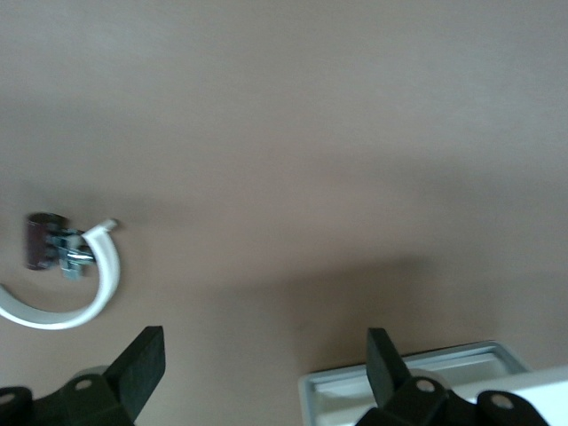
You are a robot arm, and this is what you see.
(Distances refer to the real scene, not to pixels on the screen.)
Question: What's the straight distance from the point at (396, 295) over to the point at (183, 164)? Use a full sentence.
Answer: A straight line from the point at (396, 295) to the point at (183, 164) would be 311 millimeters long.

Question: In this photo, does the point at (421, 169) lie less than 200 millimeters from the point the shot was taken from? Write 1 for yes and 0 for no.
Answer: 0

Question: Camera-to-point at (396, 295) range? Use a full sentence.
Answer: In camera coordinates, the point at (396, 295) has a depth of 448 millimeters.

